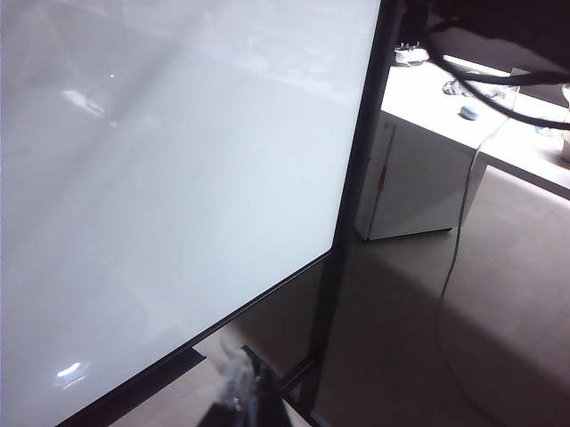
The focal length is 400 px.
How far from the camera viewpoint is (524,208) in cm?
221.6

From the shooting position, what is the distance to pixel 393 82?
1.459 m

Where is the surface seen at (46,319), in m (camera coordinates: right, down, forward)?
(-0.234, 0.100, 0.386)

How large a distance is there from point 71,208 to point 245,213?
8.57 inches

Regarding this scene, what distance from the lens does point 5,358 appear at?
0.372 m

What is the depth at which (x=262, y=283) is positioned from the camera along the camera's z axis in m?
0.637

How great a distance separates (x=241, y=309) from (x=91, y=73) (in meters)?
0.410

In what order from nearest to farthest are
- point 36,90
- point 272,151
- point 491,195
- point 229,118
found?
point 36,90 < point 229,118 < point 272,151 < point 491,195

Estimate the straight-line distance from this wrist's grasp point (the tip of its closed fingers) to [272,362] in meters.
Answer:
1.328

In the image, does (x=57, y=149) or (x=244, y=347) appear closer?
(x=57, y=149)

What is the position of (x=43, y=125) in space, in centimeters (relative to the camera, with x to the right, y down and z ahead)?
(-19.1, -6.8, 31.2)

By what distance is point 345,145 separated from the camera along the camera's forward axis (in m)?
0.633

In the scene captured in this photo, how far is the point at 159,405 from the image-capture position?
3.943 ft

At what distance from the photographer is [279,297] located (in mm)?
1578

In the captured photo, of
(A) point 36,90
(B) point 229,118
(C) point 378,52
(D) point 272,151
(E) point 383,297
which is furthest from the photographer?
(E) point 383,297

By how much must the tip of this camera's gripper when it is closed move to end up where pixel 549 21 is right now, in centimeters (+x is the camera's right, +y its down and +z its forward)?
(13.6, -13.3, 10.4)

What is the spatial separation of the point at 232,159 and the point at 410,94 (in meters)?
1.053

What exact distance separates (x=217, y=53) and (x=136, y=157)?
0.127 metres

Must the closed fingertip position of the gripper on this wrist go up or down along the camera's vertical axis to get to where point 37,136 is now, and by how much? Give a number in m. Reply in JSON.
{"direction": "up", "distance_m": 0.098}

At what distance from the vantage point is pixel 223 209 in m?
0.496

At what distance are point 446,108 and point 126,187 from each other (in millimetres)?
1118

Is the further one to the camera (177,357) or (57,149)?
(177,357)

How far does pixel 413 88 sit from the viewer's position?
4.635ft

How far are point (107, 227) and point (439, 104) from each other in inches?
45.63

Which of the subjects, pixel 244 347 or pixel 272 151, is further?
pixel 244 347

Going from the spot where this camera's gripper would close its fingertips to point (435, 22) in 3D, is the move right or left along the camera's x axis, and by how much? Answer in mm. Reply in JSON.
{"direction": "right", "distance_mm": 88}

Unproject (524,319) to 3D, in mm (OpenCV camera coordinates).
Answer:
(891, 406, 1565)
